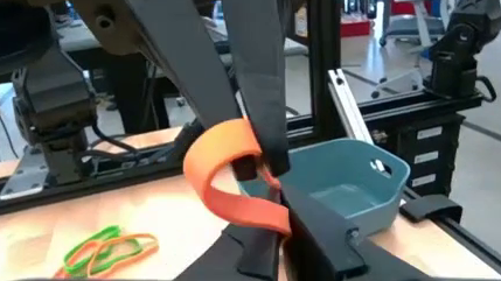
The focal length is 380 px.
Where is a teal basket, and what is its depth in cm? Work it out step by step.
Location: (333, 173)
Edge pixels: (303, 147), (398, 206)
Size in pixels = sqrt((398 - 303)^2 + (206 - 147)^2) = 112 px
Actual size: about 11.5 cm
Distance from the camera = focal length * actual size / size in pixels = 380 * 11.5 / 112 = 39.0 cm
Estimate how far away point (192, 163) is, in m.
0.069
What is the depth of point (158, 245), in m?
0.379
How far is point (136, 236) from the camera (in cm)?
38.9
